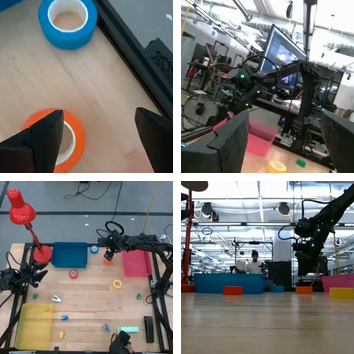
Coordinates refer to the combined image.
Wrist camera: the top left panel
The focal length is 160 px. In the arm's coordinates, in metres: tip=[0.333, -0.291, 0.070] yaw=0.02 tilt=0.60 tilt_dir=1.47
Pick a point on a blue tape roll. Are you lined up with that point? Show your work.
Blue tape roll: pixel (67, 21)
Going straight down, the gripper lands at: (89, 117)
Error right in the image ≈ -0.026 m
Error up in the image ≈ 0.114 m
Image right, in the arm's axes = (cos(yaw), sin(yaw)) = (cos(0.02), sin(0.02)) = (1.000, 0.020)
Image up, in the arm's axes = (-sin(yaw), cos(yaw)) = (-0.020, 1.000)
Move = error right × image right + error up × image up = -0.026 × (1.000, 0.020) + 0.114 × (-0.020, 1.000) = (-0.028, 0.113) m
Target = tip + move = (0.333, -0.291) + (-0.028, 0.113) = (0.305, -0.178) m
Length of the move = √((-0.028)² + 0.113²) = 0.116 m
Lined up (within 0.02 m)? 0.116 ≥ 0.02, so no
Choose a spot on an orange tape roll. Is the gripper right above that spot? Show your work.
Orange tape roll: pixel (78, 140)
Going straight down, the gripper lands at: (89, 117)
Error right in the image ≈ -0.012 m
Error up in the image ≈ -0.022 m
Image right, in the arm's axes = (cos(yaw), sin(yaw)) = (cos(0.02), sin(0.02)) = (1.000, 0.020)
Image up, in the arm's axes = (-sin(yaw), cos(yaw)) = (-0.020, 1.000)
Move = error right × image right + error up × image up = -0.012 × (1.000, 0.020) + (-0.022) × (-0.020, 1.000) = (-0.012, -0.022) m
Target = tip + move = (0.333, -0.291) + (-0.012, -0.022) = (0.321, -0.313) m
Length of the move = √((-0.012)² + (-0.022)²) = 0.025 m
Lined up (within 0.02 m)? 0.025 ≥ 0.02, so no
